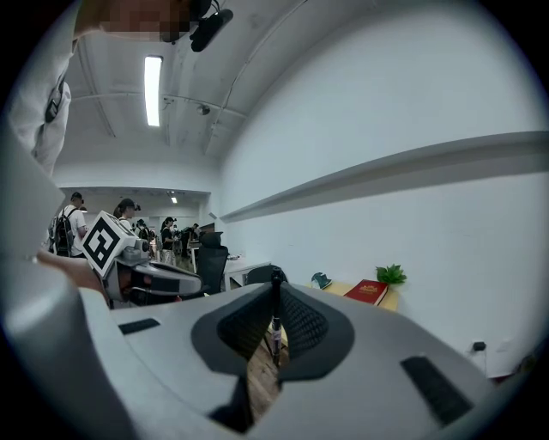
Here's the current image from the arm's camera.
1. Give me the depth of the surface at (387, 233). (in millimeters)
Depth: 631 mm.
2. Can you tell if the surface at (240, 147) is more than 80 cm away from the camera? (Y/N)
Y
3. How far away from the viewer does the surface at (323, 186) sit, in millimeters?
The depth is 981 mm.
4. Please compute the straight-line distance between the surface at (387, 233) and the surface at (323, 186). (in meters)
About 0.564 m apart.
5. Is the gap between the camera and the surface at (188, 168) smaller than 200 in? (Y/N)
Y
